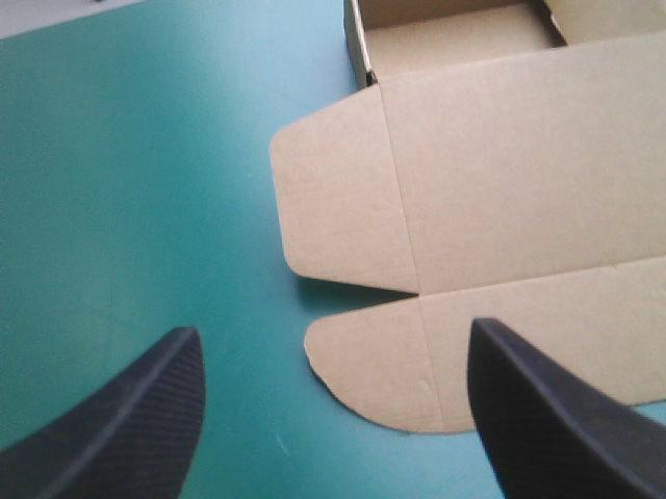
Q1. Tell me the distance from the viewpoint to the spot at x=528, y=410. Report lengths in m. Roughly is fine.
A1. ~0.09 meters

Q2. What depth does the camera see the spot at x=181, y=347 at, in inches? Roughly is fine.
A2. ~4 inches

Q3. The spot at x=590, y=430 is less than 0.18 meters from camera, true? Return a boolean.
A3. true

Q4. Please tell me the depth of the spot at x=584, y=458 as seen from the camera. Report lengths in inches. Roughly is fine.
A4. ~3 inches

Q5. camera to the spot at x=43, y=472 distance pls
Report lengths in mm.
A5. ~66 millimeters

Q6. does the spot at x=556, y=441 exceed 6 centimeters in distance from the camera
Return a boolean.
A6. true

